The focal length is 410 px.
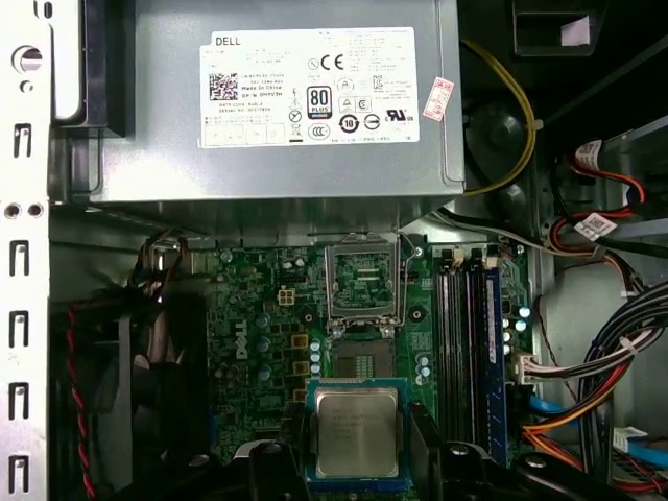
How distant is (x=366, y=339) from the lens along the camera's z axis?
285 millimetres

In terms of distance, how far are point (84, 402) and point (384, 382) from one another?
10.4 cm

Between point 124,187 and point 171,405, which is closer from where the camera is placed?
point 124,187

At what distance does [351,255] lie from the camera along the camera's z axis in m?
0.288

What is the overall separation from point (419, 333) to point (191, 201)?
192mm

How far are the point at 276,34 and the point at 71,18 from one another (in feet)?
0.219

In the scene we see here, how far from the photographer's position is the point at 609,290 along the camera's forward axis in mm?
304

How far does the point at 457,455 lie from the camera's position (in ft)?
0.350

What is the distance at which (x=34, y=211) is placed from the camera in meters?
0.129

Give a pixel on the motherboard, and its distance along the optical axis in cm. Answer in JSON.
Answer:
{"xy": [262, 334], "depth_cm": 28.5}

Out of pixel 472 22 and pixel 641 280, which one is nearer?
pixel 472 22

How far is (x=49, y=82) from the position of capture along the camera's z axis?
0.433ft

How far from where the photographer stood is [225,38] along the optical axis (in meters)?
0.147

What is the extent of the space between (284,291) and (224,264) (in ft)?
0.155

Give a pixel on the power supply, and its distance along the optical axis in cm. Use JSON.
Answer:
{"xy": [262, 104], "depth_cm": 14.7}

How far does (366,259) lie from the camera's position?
0.289 metres

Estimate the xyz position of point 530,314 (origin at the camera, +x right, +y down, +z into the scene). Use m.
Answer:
(0.139, 0.042, 0.290)

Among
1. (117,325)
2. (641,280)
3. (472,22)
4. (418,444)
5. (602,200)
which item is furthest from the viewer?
(602,200)

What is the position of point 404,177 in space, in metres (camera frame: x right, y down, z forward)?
(0.025, -0.028, 0.148)
